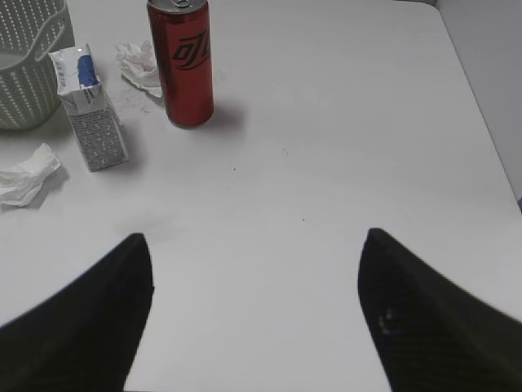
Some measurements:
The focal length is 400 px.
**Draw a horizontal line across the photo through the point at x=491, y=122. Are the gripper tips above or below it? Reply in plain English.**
In the photo, the gripper tips are below the point at x=491, y=122.

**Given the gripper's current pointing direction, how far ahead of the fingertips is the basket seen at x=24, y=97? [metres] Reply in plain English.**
Along the tool axis, the basket sits beyond the tool tip by 0.319 meters.

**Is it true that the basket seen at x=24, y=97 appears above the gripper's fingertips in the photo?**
Yes.

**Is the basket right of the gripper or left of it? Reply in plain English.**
The basket lies to the gripper's left.

